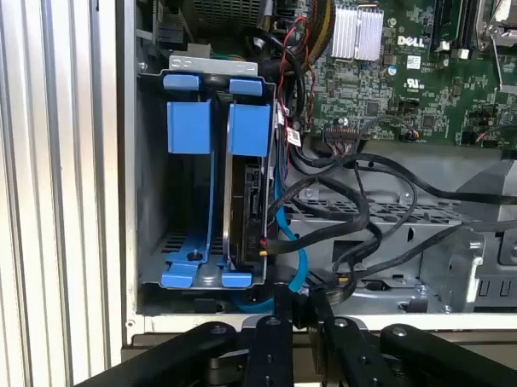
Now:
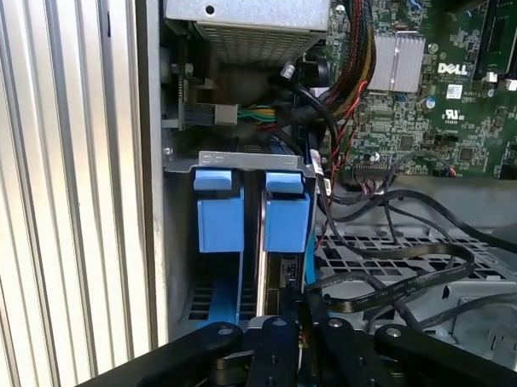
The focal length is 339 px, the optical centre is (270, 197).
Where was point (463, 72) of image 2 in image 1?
[420, 44]
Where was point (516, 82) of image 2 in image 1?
[467, 51]
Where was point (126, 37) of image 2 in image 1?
[113, 7]
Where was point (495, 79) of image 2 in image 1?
[447, 47]
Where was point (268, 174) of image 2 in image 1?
[231, 80]
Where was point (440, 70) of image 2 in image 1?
[400, 42]
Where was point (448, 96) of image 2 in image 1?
[408, 66]
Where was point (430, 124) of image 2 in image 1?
[393, 91]
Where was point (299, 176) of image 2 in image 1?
[259, 83]
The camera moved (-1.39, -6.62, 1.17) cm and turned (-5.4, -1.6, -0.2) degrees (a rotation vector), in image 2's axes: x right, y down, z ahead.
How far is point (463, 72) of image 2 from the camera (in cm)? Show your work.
Match in image 1: (420, 44)
Lens distortion: small
Without the rotation = (420, 44) rotated by (5.4, 1.6, 0.2) degrees = (440, 2)
Disparity in y = 2 - 72 = -70 px
Pixels from centre = 2 - 197 = -195 px
Depth = (focal length · move down - pixels from centre · move ahead) / disparity = (339 · (-6.62) - (-195) · 1.17) / (-70) = (-2244.18 - (-228.15)) / (-70) = -2016.03 / (-70) = 28.8 cm
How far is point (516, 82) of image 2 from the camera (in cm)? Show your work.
Match in image 1: (467, 51)
Lens distortion: small
Without the rotation = (467, 51) rotated by (5.4, 1.6, 0.2) degrees = (490, 9)
Disparity in y = 9 - 82 = -73 px
Pixels from centre = 9 - 197 = -188 px
Depth = (focal length · move down - pixels from centre · move ahead) / disparity = (339 · (-6.62) - (-188) · 1.17) / (-73) = (-2244.18 - (-219.96)) / (-73) = -2024.22 / (-73) = 27.7 cm
